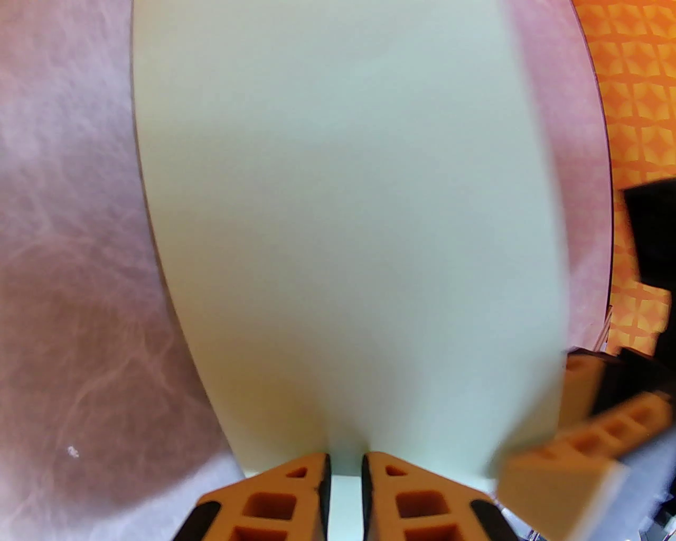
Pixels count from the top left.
Query: Judge whether the spot at pixel <349, 104> lies more than 4 centimetres away from the camera. Return a boolean.
Result: true
Query: From where this photo was taken, how far away is the sheet located at <343, 211> (cm)? Round it. Say it as you would aloud.
Result: eight centimetres
Query: In the actual world, the spot at pixel <188, 409> is how far from the sheet located at <343, 211> (cm)? Round it. Say it as you would aloud.
Result: seven centimetres
Query: What is the depth value of the spot at pixel <188, 409> (cm)? Round it. Say it as you would aloud.
Result: nine centimetres
Query: Work out whether the spot at pixel <258, 439> or the spot at pixel <375, 181> is the more distant one.
Result: the spot at pixel <258, 439>
Query: Depth reading at the spot at pixel <441, 167> (cm)? Round it. Say it as you would aloud.
Result: seven centimetres
